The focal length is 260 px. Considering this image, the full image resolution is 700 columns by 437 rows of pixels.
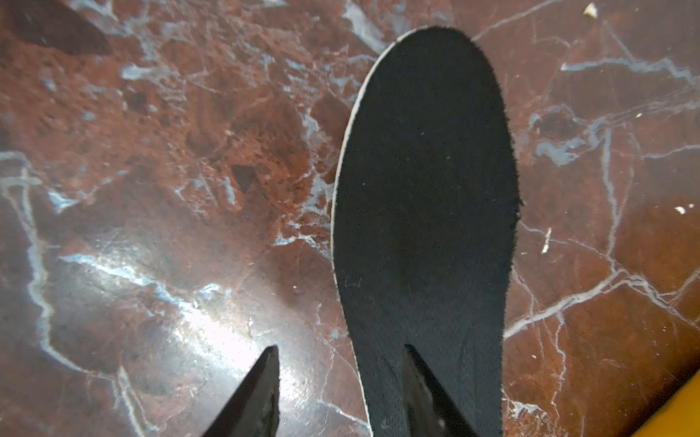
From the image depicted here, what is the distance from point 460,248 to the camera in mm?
114

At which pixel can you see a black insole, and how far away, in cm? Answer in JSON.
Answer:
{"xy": [427, 181], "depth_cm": 10.4}

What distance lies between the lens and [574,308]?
0.146 m

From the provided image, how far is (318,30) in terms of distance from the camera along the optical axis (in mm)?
88

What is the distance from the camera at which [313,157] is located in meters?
0.098

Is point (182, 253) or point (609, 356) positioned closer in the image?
point (182, 253)

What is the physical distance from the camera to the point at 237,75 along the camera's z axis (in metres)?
0.086

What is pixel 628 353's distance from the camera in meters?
0.164

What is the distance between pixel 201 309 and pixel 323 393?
0.068m

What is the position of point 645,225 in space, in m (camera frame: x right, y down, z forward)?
(0.152, 0.003, 0.140)

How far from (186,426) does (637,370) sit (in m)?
0.257

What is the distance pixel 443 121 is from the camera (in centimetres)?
10.0

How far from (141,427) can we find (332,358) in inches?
3.43

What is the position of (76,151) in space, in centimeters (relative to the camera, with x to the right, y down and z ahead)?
(-9.0, -2.1, 8.3)

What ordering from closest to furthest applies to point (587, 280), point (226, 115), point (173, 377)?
1. point (226, 115)
2. point (173, 377)
3. point (587, 280)

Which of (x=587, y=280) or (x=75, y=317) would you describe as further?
(x=587, y=280)

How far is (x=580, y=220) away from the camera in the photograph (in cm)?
13.1
